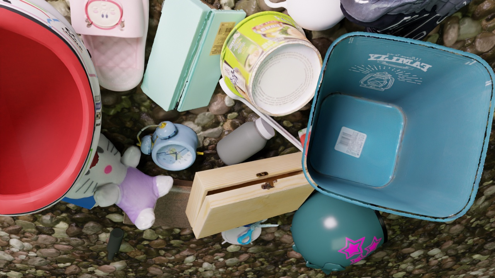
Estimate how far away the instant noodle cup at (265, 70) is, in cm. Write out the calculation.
Edges: (271, 11), (271, 116)
Real size ≈ 15.8 cm
Size in the image = 116 - 11 = 105 px
Focal length ≈ 350 px
Depth = focal length × real size / size in the image = 350 × 15.8 / 105 = 52.7 cm
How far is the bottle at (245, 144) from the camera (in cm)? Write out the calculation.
Edges: (220, 159), (270, 125)
Real size ≈ 11.5 cm
Size in the image = √((270 - 220)² + (159 - 125)²) = 60 px
Depth = focal length × real size / size in the image = 350 × 11.5 / 60 = 67.1 cm
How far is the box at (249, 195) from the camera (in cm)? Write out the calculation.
Edges: (185, 209), (304, 174)
Real size ≈ 24.6 cm
Size in the image = √((304 - 185)² + (209 - 174)²) = 124 px
Depth = focal length × real size / size in the image = 350 × 24.6 / 124 = 69.4 cm
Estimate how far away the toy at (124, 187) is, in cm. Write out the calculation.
Edges: (73, 185), (152, 225)
Real size ≈ 16.3 cm
Size in the image = √((152 - 73)² + (225 - 185)²) = 89 px
Depth = focal length × real size / size in the image = 350 × 16.3 / 89 = 64.1 cm
